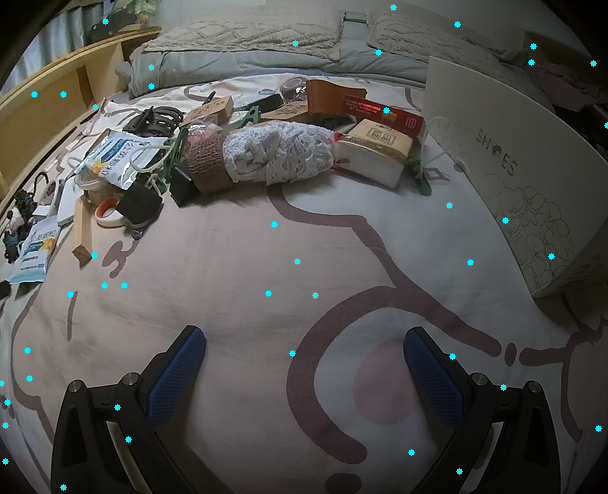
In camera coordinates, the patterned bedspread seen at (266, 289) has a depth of 11.2cm.
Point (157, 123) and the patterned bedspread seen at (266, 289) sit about 23.3cm from each other.
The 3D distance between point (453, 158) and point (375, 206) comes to 15.9cm.
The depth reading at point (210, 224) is 14.0cm.
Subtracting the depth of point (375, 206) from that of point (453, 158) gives 6.0cm.
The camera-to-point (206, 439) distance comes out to 6.8cm.
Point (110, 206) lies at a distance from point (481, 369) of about 30.1cm.
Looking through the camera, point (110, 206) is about 15.9cm away.
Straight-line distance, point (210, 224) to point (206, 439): 12.1cm.
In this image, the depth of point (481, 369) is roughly 8.5cm.
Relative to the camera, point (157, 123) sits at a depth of 18.7cm.
